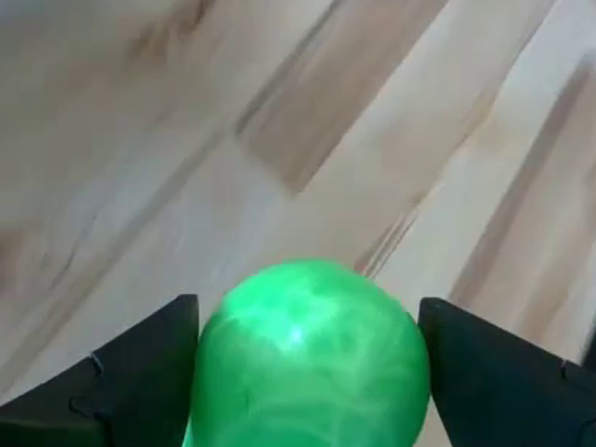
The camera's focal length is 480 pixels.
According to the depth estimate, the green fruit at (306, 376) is 8.4 cm from the camera.
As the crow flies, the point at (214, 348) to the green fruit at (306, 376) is 1.9 cm.
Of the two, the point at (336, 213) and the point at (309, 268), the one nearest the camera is the point at (309, 268).
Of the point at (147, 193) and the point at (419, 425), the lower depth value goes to the point at (419, 425).
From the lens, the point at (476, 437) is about 8.1 cm away.
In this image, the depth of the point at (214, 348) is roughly 9.0 cm.
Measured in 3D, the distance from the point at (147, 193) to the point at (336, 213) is 7.8 cm.
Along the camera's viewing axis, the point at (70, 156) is 15.7 cm out.
